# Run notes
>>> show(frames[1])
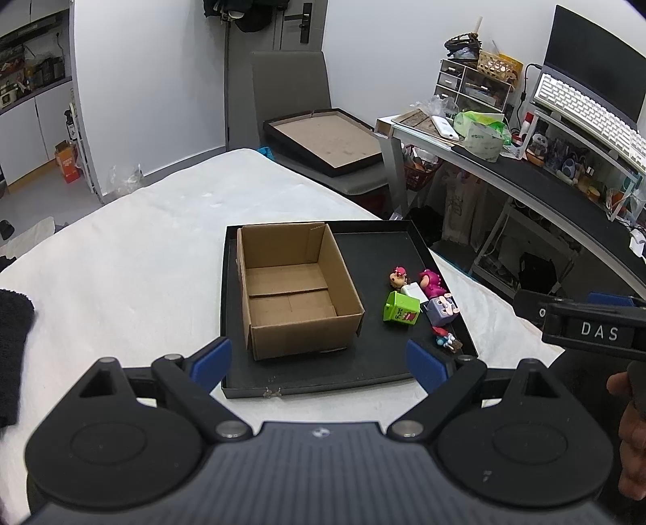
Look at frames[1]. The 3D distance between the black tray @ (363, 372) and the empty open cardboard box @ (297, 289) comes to 18 cm.
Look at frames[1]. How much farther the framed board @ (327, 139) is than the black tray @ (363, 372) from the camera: 57 cm.
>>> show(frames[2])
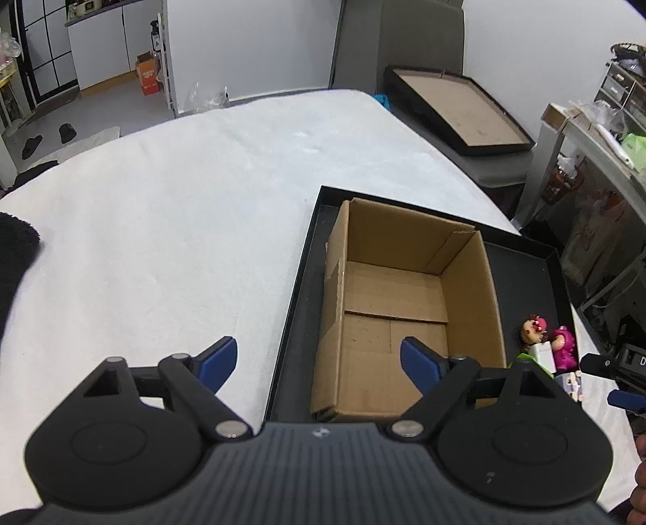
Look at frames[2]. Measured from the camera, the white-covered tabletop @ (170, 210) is 40 cm away.
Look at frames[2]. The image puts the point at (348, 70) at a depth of 138 cm.
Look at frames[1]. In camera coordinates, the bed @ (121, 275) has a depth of 51 cm.
